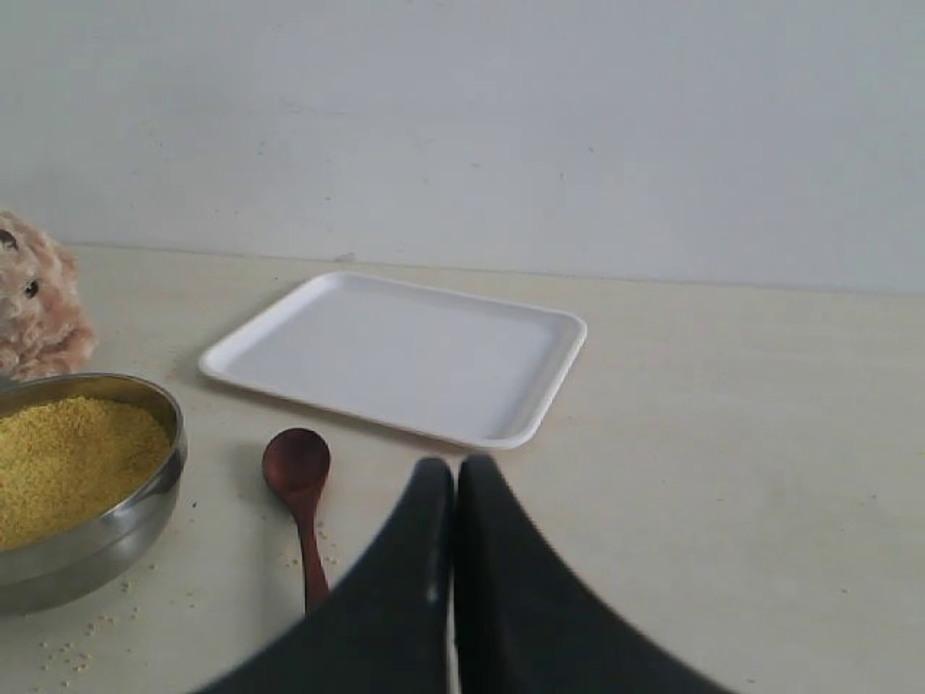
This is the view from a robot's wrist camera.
(1) Toward the tray at column 454, row 367: must the spoon at column 297, row 456 shift left or right in the frame?
Solution: right
(2) To reach the spoon at column 297, row 456 in this image, which way should the metal bowl at column 62, row 567 go vertically?
Solution: up
(3) Looking at the tray at column 454, row 367, would the metal bowl at column 62, row 567 have to come closer to the camera or go farther from it to end up there?
Solution: farther
(4) Which lateral direction increases the gripper's distance from the metal bowl at column 62, row 567?
Solution: right
(5) Answer up or down. In the frame, which way is the metal bowl at column 62, row 567 from the tray at column 454, row 367?
Solution: down
